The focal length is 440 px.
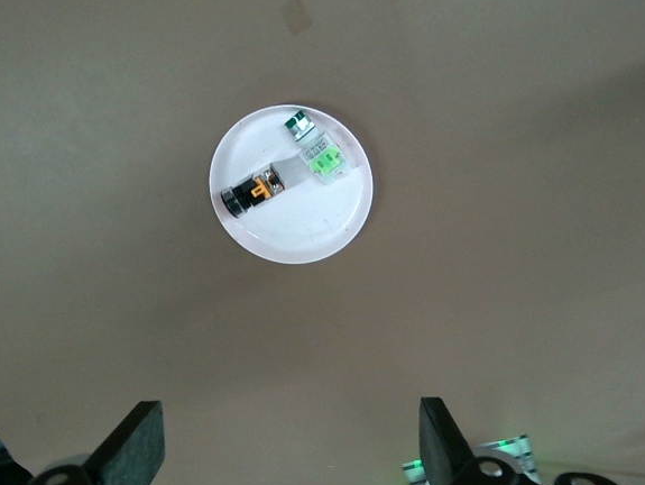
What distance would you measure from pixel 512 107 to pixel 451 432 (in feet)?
1.416

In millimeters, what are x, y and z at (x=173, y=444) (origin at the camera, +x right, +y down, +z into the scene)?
(-234, 316, 677)

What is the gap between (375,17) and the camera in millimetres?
437

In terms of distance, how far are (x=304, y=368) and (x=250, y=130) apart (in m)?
0.333

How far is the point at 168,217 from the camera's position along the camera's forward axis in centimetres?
52.8

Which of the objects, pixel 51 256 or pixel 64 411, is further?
pixel 64 411

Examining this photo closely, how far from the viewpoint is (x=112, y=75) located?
0.466m

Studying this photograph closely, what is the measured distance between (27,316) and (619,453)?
35.00 inches

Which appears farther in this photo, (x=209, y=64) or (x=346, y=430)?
(x=346, y=430)

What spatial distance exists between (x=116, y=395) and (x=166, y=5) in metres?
0.532

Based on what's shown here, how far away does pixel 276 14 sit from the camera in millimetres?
438

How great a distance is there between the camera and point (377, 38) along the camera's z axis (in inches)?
17.48

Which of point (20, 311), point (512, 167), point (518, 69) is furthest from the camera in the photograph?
point (20, 311)

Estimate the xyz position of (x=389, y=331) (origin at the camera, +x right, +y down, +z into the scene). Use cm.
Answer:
(9.0, 12.0, 58.4)

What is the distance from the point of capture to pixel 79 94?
0.474 metres

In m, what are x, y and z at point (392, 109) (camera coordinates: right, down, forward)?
(0.075, -0.144, 0.471)

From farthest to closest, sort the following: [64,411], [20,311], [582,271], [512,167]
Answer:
[64,411]
[20,311]
[582,271]
[512,167]

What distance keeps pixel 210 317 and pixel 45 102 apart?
317 millimetres

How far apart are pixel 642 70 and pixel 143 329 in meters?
0.666

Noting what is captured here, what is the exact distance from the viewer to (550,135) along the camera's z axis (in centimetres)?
47.7

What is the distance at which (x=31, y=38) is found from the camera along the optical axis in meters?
0.454

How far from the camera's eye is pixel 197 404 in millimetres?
643

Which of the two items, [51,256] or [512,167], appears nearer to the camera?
[512,167]
